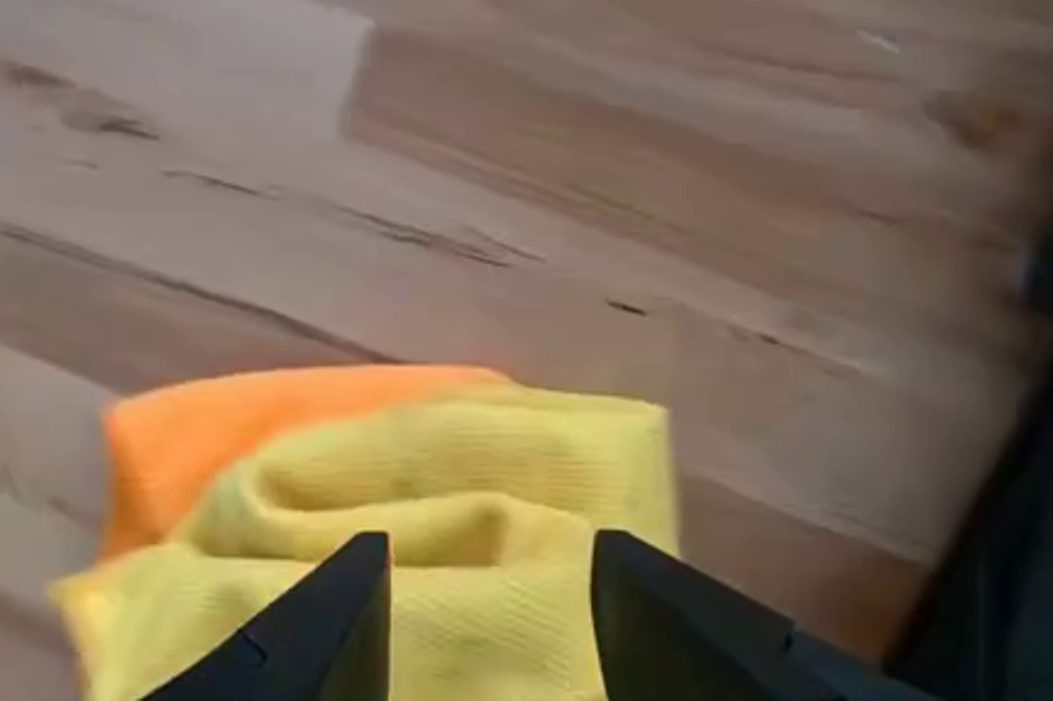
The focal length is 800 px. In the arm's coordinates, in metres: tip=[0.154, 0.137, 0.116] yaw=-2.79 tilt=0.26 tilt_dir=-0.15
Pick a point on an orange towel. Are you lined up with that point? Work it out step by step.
Orange towel: pixel (182, 428)
Spot straight below the gripper: (558, 412)
Error right in the image ≈ -0.111 m
Error up in the image ≈ -0.012 m
Image right, in the arm's axes = (cos(yaw), sin(yaw)) = (cos(-2.79), sin(-2.79)) = (-0.939, -0.344)
Image up, in the arm's axes = (-sin(yaw), cos(yaw)) = (0.344, -0.939)
Move = error right × image right + error up × image up = -0.111 × (-0.939, -0.344) + (-0.012) × (0.344, -0.939) = (0.100, 0.049) m
Target = tip + move = (0.154, 0.137) + (0.100, 0.049) = (0.254, 0.186) m
Distance to move = √(0.100² + 0.049²) = 0.111 m
Lined up (within 0.02 m)? 0.111 ≥ 0.02, so no
